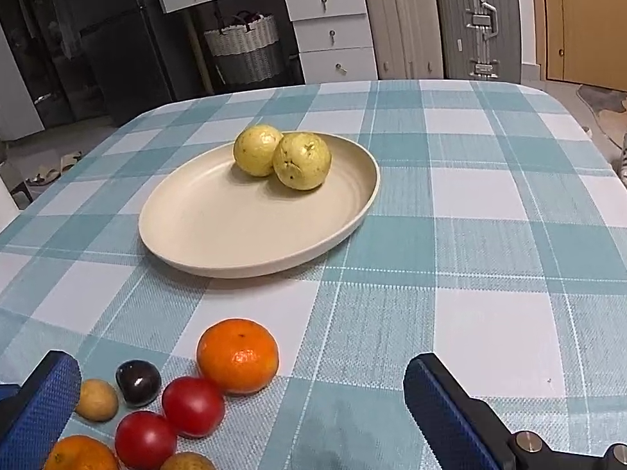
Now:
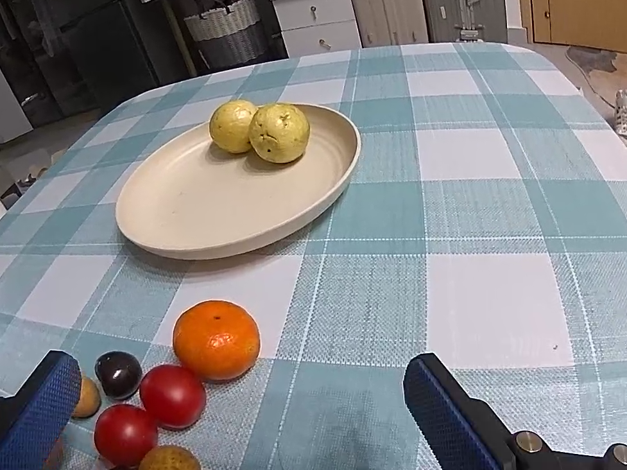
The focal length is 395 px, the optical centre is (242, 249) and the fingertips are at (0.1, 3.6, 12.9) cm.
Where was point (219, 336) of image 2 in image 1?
[243, 353]
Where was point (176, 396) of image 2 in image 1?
[196, 406]
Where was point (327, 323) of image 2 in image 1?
[341, 347]
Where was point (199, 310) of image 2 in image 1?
[224, 327]
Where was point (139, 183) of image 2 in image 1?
[162, 198]
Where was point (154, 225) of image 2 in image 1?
[177, 240]
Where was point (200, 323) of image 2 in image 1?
[225, 340]
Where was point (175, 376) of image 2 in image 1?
[196, 388]
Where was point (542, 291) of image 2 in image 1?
[540, 328]
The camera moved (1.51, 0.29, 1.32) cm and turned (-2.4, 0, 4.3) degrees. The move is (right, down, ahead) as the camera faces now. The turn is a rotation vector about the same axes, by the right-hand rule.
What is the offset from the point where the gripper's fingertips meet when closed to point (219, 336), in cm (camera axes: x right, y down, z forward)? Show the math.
Match in image 1: (243, 353)
Lens distortion: small
Without the rotation = (243, 353) rotated by (2.4, 0, -4.3) degrees = (250, 335)
Parallax in x = 250 − 219 = 31 px
Pixels from centre = 250 − 242 = 8 px
Depth = (focal length × move right − pixels from centre × move ahead) / parallax = (395 × 1.51 − 8 × 1.32) / 31 = (596.45 − 10.56) / 31 = 585.89 / 31 = 18.9 cm
Right of the camera = (x − centre x) × depth / focal length = (219 − 242) × 18.9 / 395 = -1.1 cm
Down from the camera = (y − centre y) × depth / focal length = (336 − 249) × 18.9 / 395 = 4.2 cm
From the fingertips = (right, down, depth) − fingertips = (-1.1, 4.2, 18.9) − (0.1, 3.6, 12.9) = (-1.2, 0.6, 6.0) cm
Between the fingers? no
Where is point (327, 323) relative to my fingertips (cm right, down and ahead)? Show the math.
Match in image 1: (341, 347)
Lens distortion: too large to triangulate
Estimated depth ≈ 20.9 cm
Right of the camera = (x − centre x) × depth / focal length = (327 − 242) × 20.9 / 395 = 4.5 cm
Down from the camera = (y − centre y) × depth / focal length = (323 − 249) × 20.9 / 395 = 3.9 cm
From the fingertips = (right, down, depth) − fingertips = (4.5, 3.9, 20.9) − (0.1, 3.6, 12.9) = (4.4, 0.3, 8.0) cm
Between the fingers? no
